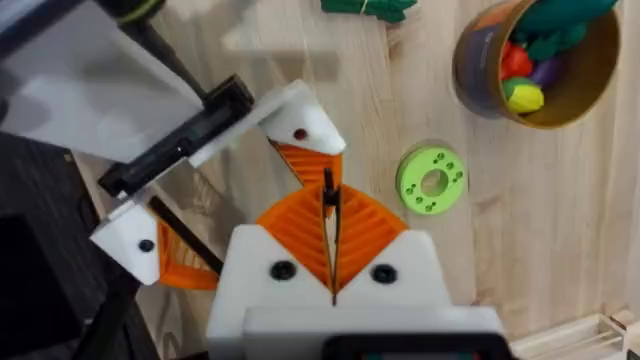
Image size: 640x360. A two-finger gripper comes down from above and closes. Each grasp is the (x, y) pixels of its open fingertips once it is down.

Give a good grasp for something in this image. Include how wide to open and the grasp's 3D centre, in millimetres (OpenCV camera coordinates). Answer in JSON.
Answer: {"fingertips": [[403, 212], [425, 180]], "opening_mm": 50, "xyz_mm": [117, 30, 478]}

